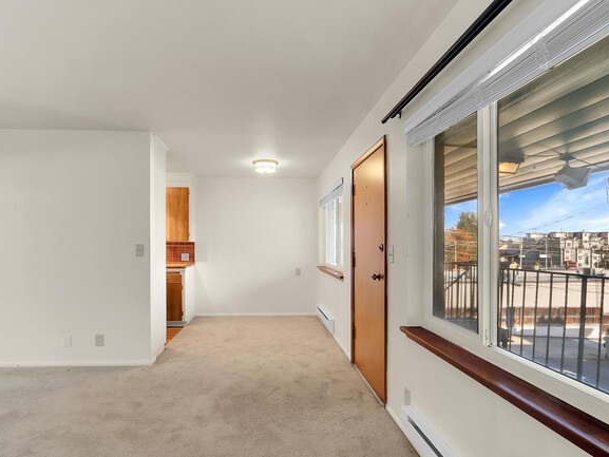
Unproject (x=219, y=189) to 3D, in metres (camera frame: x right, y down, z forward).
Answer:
(-1.45, -0.66, 6.19)

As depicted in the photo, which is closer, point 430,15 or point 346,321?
point 430,15

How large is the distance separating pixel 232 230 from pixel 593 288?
215 inches

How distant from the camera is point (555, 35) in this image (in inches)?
42.5

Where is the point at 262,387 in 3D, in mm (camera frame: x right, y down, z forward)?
(-360, 1355, 3118)

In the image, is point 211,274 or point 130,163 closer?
point 130,163

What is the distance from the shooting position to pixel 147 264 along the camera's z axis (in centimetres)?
370

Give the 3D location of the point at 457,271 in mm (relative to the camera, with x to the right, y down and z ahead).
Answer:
(810, 229, 1938)

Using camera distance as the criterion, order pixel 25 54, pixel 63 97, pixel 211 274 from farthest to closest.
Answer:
1. pixel 211 274
2. pixel 63 97
3. pixel 25 54

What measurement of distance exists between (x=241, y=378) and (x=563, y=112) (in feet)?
10.2

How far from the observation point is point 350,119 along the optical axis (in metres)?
3.29

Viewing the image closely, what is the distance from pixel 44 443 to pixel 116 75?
7.78 feet

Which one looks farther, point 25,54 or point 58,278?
point 58,278

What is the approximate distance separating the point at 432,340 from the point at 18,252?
3.92 meters

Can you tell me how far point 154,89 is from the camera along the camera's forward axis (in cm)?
261

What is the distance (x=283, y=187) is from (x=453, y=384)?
485cm

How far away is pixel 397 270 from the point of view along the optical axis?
2.47 m

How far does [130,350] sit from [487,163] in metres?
3.63

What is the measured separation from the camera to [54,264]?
3.65 m

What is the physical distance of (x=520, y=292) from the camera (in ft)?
4.92

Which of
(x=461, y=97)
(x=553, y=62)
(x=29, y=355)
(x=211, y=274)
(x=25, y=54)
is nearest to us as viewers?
(x=553, y=62)

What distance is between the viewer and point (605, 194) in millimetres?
1084

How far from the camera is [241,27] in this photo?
73.0 inches
